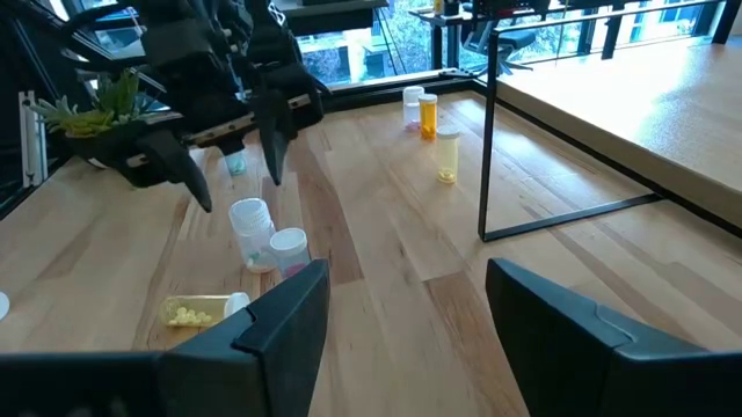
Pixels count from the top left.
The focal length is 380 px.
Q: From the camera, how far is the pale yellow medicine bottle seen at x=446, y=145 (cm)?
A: 42.8 cm
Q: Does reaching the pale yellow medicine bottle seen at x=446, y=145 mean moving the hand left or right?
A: right
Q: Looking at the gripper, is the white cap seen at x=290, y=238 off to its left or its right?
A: left
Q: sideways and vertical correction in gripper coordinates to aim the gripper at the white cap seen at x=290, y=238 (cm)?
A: 7.5 cm left / 6.1 cm down
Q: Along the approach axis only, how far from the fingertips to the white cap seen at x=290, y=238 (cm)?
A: 15.3 cm
